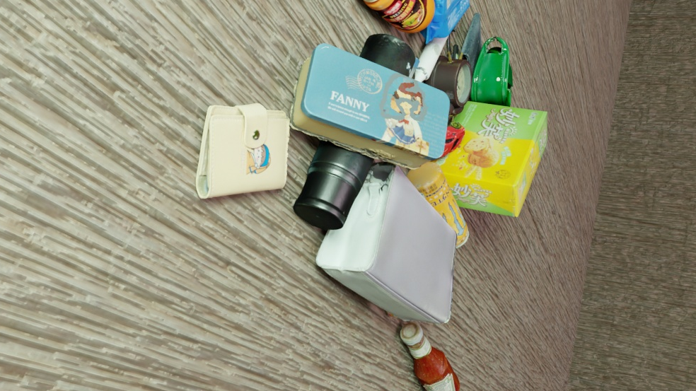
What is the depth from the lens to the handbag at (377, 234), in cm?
83.2
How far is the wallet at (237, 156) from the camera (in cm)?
62.0
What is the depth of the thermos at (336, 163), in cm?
77.6
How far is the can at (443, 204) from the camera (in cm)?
101.0
